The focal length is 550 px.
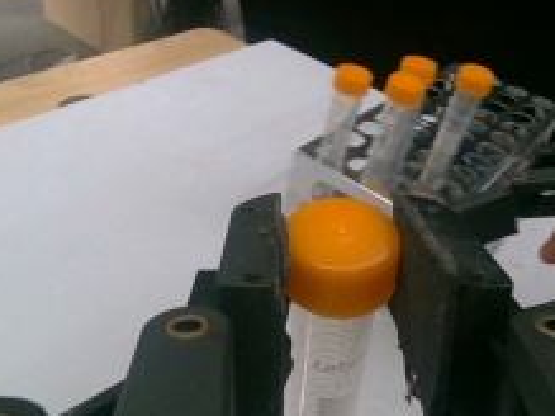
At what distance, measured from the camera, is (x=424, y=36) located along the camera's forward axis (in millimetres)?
1127

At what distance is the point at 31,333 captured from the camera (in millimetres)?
296

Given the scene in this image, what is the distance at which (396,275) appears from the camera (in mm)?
99

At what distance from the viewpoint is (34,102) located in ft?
1.693

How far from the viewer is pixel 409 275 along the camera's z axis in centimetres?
9.4

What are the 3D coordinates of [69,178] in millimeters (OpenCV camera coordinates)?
(-152, -21, 405)

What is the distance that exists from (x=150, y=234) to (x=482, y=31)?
873mm

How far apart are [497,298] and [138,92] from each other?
48.8 cm

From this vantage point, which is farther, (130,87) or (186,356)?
(130,87)

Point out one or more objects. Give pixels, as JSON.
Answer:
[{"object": "clear tube", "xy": [328, 396]}, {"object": "wire rack", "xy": [503, 130]}]

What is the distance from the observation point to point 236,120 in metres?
0.506

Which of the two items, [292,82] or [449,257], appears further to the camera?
[292,82]

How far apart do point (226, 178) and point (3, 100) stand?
0.238 metres

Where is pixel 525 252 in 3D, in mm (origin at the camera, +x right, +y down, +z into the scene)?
(189, 34, 415)

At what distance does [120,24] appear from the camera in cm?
182.2

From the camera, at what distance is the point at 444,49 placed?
1.104 meters

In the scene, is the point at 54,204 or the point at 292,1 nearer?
the point at 54,204

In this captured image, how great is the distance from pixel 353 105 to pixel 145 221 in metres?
0.162
